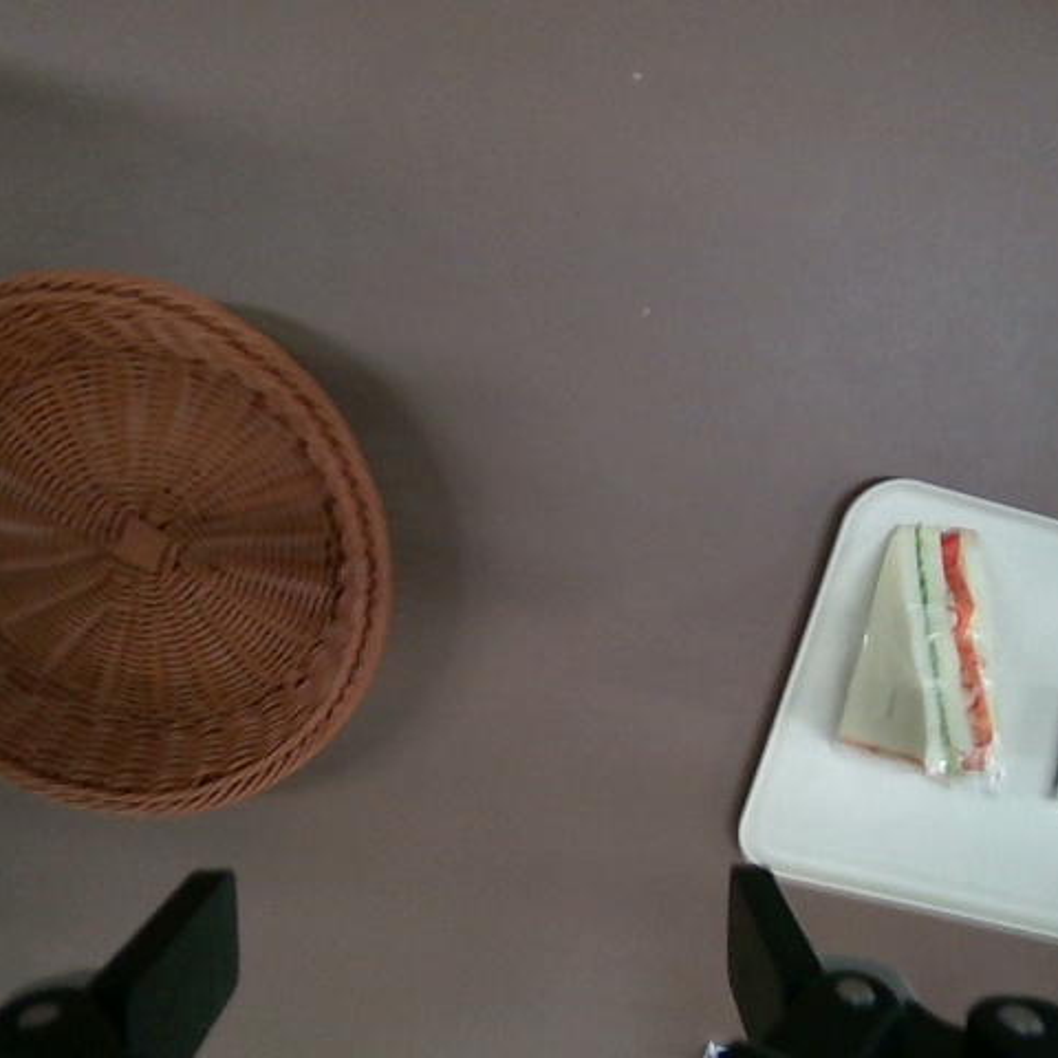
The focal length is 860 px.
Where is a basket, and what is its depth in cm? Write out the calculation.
Pixel: (144, 560)
Endpoints: (141, 281), (141, 812)
Span in pixels = 812 - 281 = 531 px
Physical span ~ 28.8 cm
Depth = focal length * physical span / span in pixels = 860 * 28.8 / 531 = 46.6 cm
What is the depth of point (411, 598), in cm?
50.9
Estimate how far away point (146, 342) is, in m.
0.453
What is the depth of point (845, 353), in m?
0.484
